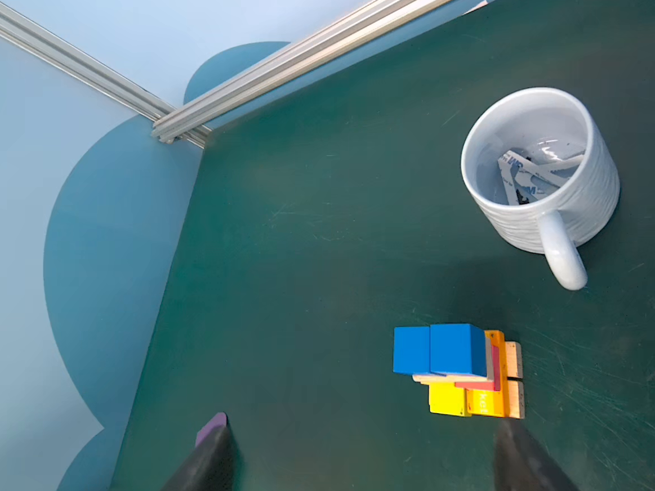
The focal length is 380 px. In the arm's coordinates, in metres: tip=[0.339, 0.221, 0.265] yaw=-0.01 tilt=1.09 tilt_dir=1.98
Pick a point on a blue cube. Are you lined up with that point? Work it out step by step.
Blue cube: pixel (459, 358)
Spot straight below the gripper: (566, 435)
Offset right in the image ≈ -0.035 m
Offset up in the image ≈ 0.043 m
Image right, in the arm's axes = (cos(yaw), sin(yaw)) = (cos(-0.01), sin(-0.01)) = (1.000, -0.010)
Image up, in the arm's axes = (-sin(yaw), cos(yaw)) = (0.010, 1.000)
Move = offset right × image right + offset up × image up = -0.035 × (1.000, -0.010) + 0.043 × (0.010, 1.000) = (-0.035, 0.043) m
Goal = tip + move = (0.339, 0.221) + (-0.035, 0.043) = (0.304, 0.264) m
Length of the move = √((-0.035)² + 0.043²) = 0.055 m
Lined up (within 0.02 m)? 0.055 ≥ 0.02, so no
